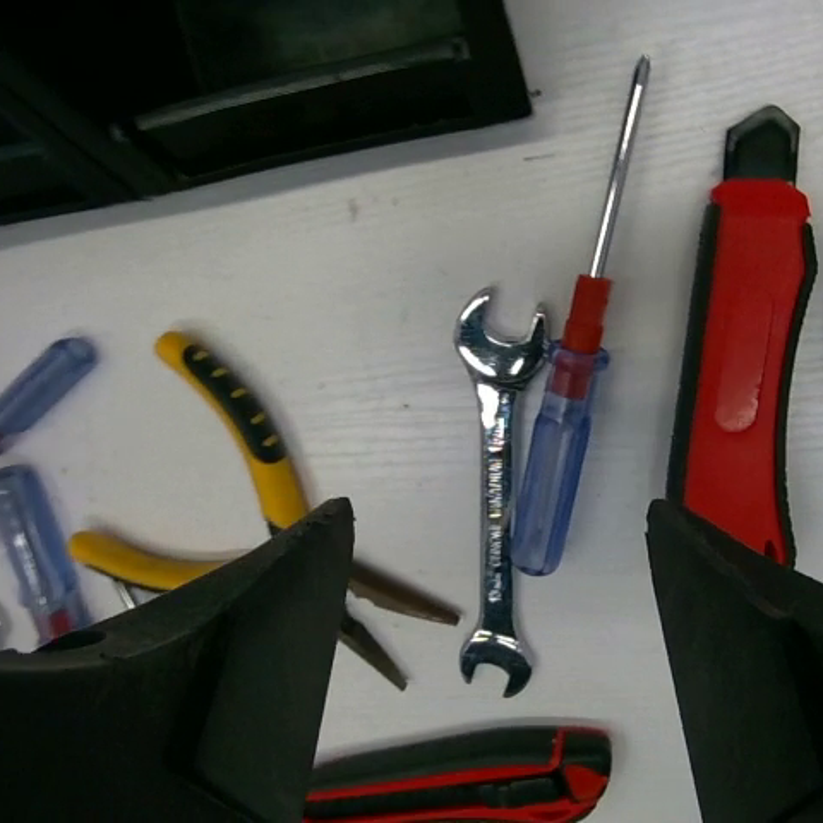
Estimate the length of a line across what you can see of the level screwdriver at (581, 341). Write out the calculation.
Physical size: about 16.4 cm
Endpoints: (527, 571), (649, 59)
Apparent size = sqrt((649 - 527)^2 + (571 - 59)^2) = 526 px
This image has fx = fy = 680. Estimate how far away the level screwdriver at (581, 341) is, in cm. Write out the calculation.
Distance from the camera = focal length * physical size / apparent size = 680 * 16.4 / 526 = 21.2 cm
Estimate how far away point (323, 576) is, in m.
0.130
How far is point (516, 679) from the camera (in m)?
0.262
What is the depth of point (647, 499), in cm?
23.1
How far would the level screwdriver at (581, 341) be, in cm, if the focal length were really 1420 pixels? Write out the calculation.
Distance from the camera = focal length * physical size / apparent size = 1420 * 16.4 / 526 = 44.3 cm
